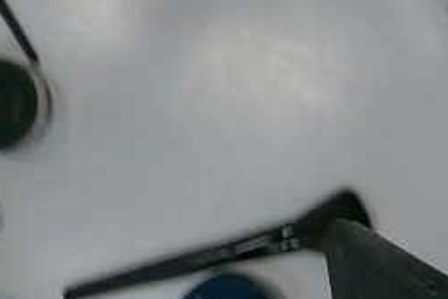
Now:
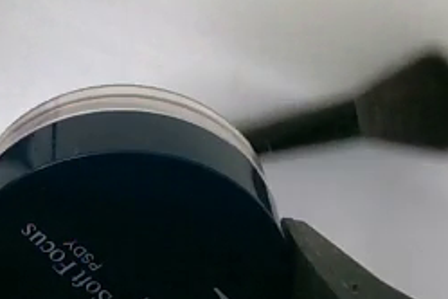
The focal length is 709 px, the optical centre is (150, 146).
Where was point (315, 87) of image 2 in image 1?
[269, 215]
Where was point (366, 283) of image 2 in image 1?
on the gripper
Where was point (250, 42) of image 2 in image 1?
[226, 185]
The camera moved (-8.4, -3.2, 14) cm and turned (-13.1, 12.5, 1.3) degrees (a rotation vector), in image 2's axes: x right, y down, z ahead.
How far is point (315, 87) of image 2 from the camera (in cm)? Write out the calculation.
In image 1: (269, 215)
Lens distortion: small
Corrected for the turn = (269, 215) rotated by (13.1, -12.5, -1.3) degrees = (112, 51)
Shift in x = 112 − 315 = -203 px
Pixels from centre = 112 − 150 = -38 px
Depth = (focal length × move right − pixels from centre × move ahead) / shift = (709 × (-8.4) − (-38) × 14) / (-203) = (-5955.6 − (-532)) / (-203) = -5423.6 / (-203) = 26.7 cm
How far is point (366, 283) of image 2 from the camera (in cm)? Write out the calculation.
In image 1: it moves with the camera, so can't triangulate
Depth by eye ≈ 10.6 cm
